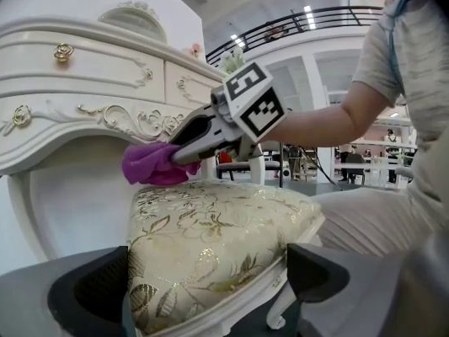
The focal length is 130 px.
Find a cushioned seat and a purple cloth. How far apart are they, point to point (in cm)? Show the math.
Cushioned seat: at (200, 238), depth ≈ 8.9 cm
Purple cloth: at (145, 163), depth ≈ 19.0 cm
Offset in the image plane ≈ 12.3 cm
Depth offset = 19.0 - 8.9 = 10.1 cm
Distance = sqrt(offset in the image plane^2 + depth offset^2) = sqrt(12.3^2 + 10.1^2) = 15.9 cm
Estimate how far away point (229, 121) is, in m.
0.162
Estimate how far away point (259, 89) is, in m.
0.114
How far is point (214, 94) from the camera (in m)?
0.163
